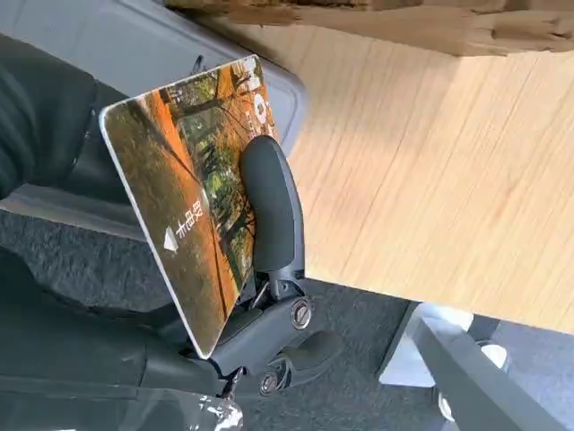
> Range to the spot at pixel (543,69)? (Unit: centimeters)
23.6
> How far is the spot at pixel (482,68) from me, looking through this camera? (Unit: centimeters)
21.8
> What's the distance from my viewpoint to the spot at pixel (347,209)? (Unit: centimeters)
21.1
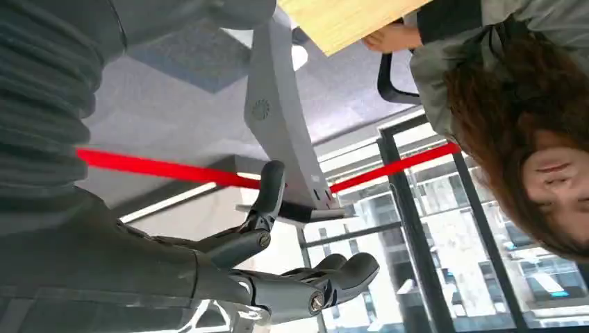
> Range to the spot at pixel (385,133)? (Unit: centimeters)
285.9
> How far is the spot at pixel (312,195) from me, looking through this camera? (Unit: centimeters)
105.7
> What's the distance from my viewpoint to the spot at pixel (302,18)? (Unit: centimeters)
45.2
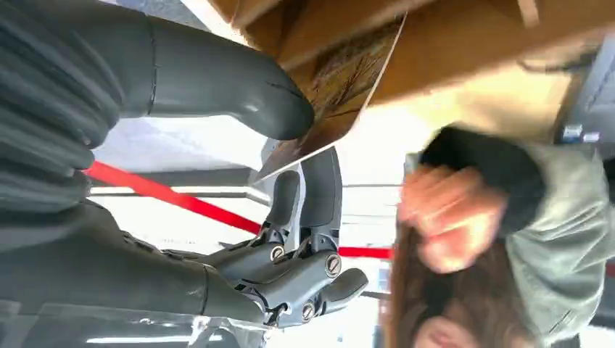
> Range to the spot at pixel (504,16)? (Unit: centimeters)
10.6
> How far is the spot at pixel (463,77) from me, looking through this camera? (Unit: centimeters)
10.9
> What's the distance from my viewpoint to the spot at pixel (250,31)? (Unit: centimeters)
15.1
